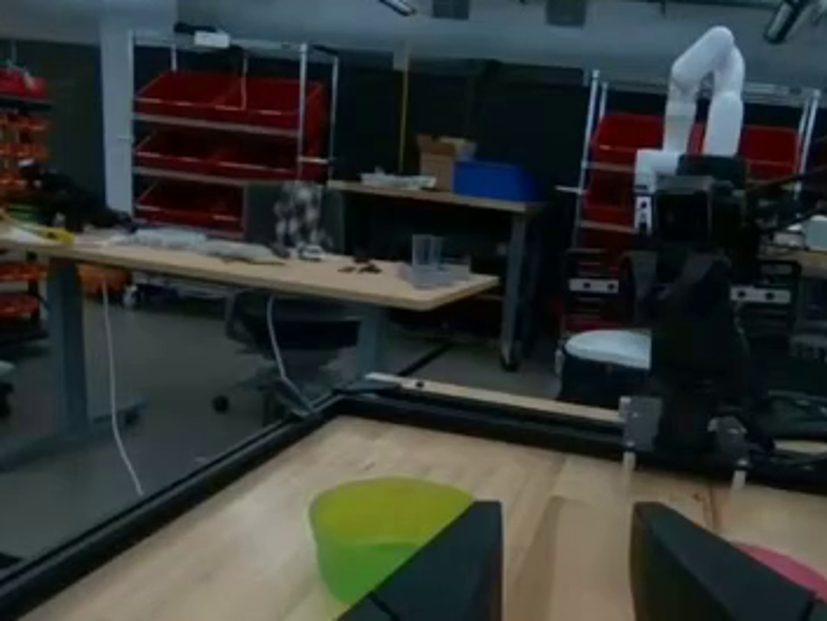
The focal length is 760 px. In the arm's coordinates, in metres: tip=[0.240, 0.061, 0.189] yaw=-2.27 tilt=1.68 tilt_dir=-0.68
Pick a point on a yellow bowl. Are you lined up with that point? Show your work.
Yellow bowl: pixel (373, 519)
Where the gripper would land if it went straight down: below the image
Gap right in the image ~ -0.092 m
Gap up in the image ~ 0.400 m
Image right, in the arm's axes = (cos(yaw), sin(yaw)) = (cos(-2.27), sin(-2.27)) = (-0.644, -0.765)
Image up, in the arm's axes = (-sin(yaw), cos(yaw)) = (0.765, -0.644)
Move = gap right * image right + gap up * image up = -0.092 * (-0.644, -0.765) + 0.400 * (0.765, -0.644) = (0.365, -0.187) m
Target = tip + move = (0.240, 0.061) + (0.365, -0.187) = (0.605, -0.126) m
Distance to move = sqrt(0.365**2 + (-0.187)**2) = 0.410 m
Lined up (within 0.02 m)? 0.410 >= 0.02, so no
